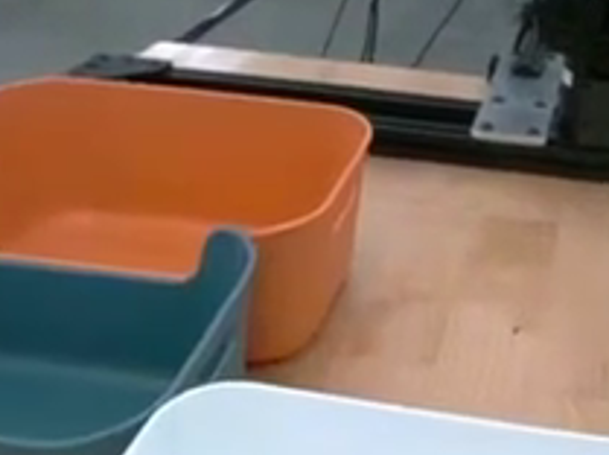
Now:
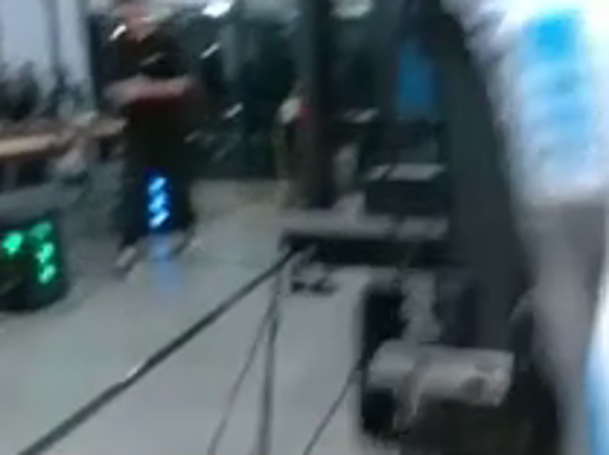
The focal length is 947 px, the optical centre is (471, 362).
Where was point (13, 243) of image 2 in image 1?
out of view
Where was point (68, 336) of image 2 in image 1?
out of view
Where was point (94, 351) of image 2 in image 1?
out of view
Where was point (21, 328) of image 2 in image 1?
out of view
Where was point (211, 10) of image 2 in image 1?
out of view
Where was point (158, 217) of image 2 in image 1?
out of view
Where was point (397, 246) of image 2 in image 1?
out of view
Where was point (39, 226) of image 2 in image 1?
out of view
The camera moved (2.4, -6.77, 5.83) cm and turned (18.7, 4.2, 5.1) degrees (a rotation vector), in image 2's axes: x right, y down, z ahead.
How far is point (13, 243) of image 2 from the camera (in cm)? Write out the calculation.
Match in image 1: out of view, so can't triangulate
Estimated depth ≈ 459.6 cm
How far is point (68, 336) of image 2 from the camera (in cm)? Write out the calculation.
Match in image 1: out of view, so can't triangulate
Estimated depth ≈ 418.7 cm
